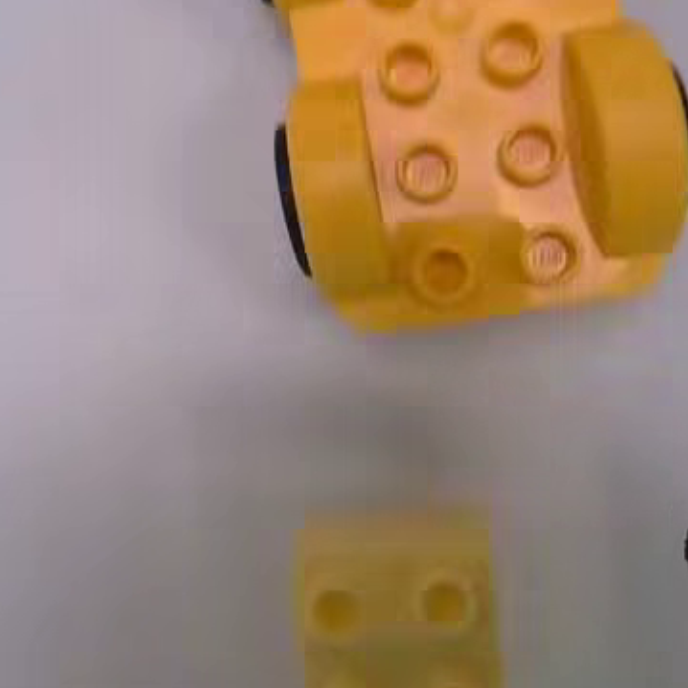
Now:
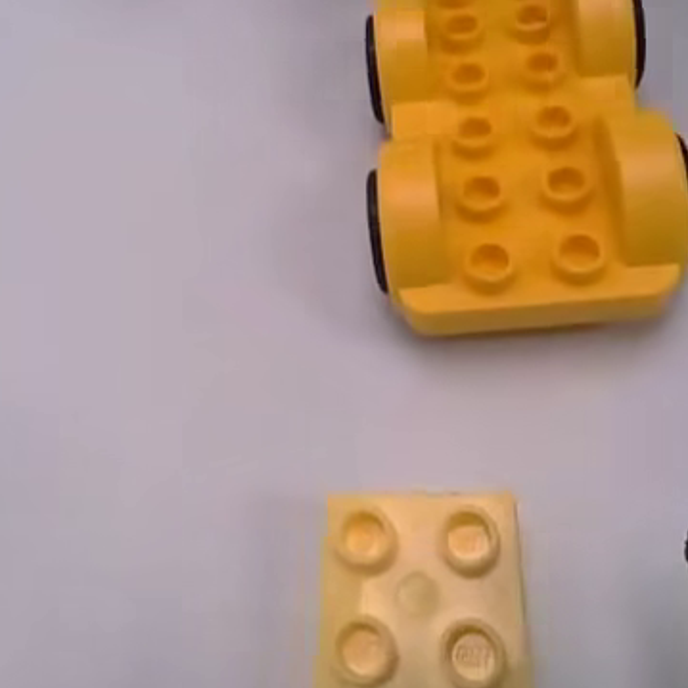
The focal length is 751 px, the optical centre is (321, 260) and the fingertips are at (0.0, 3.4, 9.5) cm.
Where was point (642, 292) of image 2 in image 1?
[623, 283]
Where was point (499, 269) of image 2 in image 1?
[454, 282]
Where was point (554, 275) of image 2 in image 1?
[521, 277]
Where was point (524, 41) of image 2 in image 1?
out of view
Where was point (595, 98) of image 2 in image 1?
[567, 0]
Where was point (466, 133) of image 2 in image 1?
[397, 66]
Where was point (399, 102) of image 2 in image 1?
[298, 6]
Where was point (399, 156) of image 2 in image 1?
[313, 112]
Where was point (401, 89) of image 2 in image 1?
out of view
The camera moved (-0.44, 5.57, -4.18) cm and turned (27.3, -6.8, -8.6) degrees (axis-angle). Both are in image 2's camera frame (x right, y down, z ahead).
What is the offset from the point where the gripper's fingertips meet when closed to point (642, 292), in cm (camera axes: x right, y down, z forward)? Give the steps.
In image 1: (623, 283)
Lens distortion: small
Corrected for the turn = (623, 283) rotated by (-27.3, 6.8, 8.6) degrees = (756, 760)
Parallax in y = 760 - 292 = 468 px
Pixels from centre = 760 - 260 = 500 px
Depth = (focal length * move down - pixels from centre * move ahead) / parallax = (751 * 5.57 - 500 * (-4.18)) / 468 = (4183.07 - (-2090)) / 468 = 6273.07 / 468 = 13.4 cm
Right of the camera = (x - centre x) * depth / focal length = (642 - 321) * 13.4 / 751 = 5.7 cm
Down from the camera = (y - centre y) * depth / focal length = (292 - 260) * 13.4 / 751 = 0.6 cm
From the fingertips = (right, down, depth) - fingertips = (5.7, 0.6, 13.4) - (0.0, 3.4, 9.5) = (5.7, -2.8, 3.9) cm
Between the fingers? no
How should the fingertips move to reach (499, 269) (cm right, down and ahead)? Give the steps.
In image 1: (454, 282)
Lens distortion: small
Corrected for the turn = (454, 282) rotated by (-27.3, 6.8, 8.6) degrees = (542, 715)
Parallax in y = 715 - 269 = 446 px
Pixels from centre = 715 - 260 = 455 px
Depth = (focal length * move down - pixels from centre * move ahead) / parallax = (751 * 5.57 - 455 * (-4.18)) / 446 = (4183.07 - (-1901.9)) / 446 = 6084.97 / 446 = 13.6 cm
Right of the camera = (x - centre x) * depth / focal length = (499 - 321) * 13.6 / 751 = 3.2 cm
Down from the camera = (y - centre y) * depth / focal length = (269 - 260) * 13.6 / 751 = 0.2 cm
From the fingertips = (right, down, depth) - fingertips = (3.2, 0.2, 13.6) - (0.0, 3.4, 9.5) = (3.2, -3.2, 4.1) cm
Between the fingers? no
